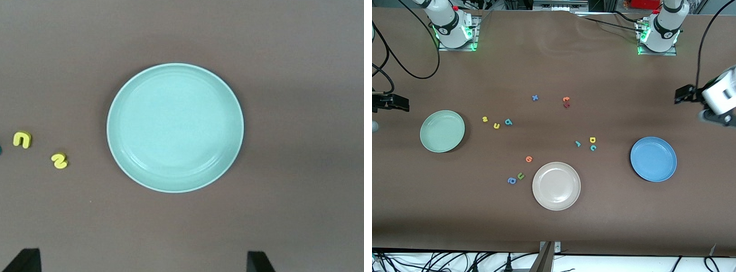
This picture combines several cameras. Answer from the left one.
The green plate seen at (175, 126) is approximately 198 millimeters in width.
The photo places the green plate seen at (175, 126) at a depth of 526 millimeters.
